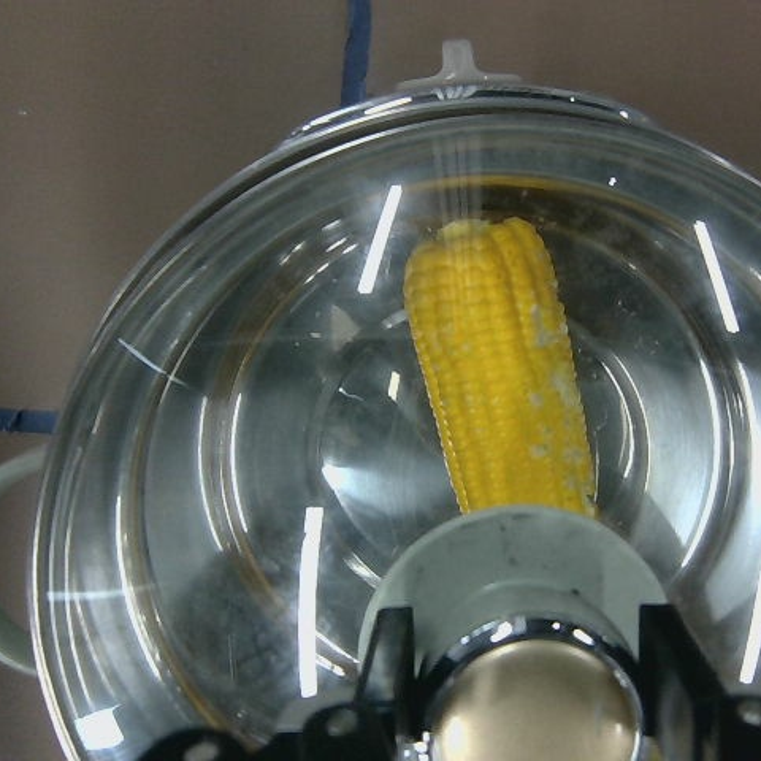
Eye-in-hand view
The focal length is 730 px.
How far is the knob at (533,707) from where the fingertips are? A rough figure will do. 0.03m
